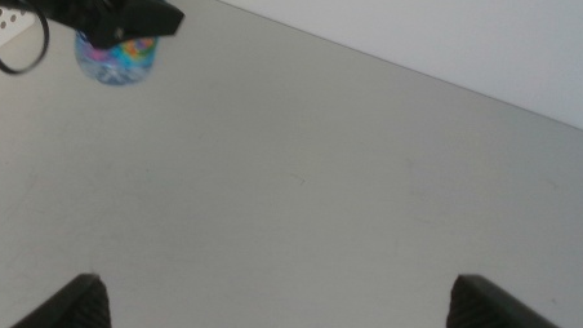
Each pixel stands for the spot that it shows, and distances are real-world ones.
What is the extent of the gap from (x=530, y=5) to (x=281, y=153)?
0.271 m

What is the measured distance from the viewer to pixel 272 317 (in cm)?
45.6

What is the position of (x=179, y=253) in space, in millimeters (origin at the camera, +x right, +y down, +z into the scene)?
(-94, 76, 490)

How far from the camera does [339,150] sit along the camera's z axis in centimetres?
58.2

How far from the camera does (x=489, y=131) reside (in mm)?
609

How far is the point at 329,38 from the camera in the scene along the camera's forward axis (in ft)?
2.333

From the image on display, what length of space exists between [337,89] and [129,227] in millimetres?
275

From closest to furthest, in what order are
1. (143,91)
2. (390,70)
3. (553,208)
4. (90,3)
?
(90,3) → (553,208) → (143,91) → (390,70)

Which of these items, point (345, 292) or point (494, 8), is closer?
point (345, 292)

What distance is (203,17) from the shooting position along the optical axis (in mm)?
731

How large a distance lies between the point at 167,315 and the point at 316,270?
0.126 metres

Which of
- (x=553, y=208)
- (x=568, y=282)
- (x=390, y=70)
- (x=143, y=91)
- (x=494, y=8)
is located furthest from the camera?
(x=390, y=70)

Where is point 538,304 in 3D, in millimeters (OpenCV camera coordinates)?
(192, 109, 475)

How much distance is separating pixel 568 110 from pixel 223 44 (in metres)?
0.379

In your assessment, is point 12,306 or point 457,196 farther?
point 457,196

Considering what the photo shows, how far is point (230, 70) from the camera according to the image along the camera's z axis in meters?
0.660

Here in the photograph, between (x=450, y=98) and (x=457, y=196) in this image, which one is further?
(x=450, y=98)

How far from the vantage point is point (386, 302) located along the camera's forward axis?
1.540ft

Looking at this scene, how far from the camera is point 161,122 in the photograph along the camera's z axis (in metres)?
0.598

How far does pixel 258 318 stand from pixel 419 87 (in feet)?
1.079

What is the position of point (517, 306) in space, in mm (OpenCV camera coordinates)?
(38, 24, 104)

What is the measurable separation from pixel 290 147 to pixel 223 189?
3.31 inches

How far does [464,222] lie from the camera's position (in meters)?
0.527
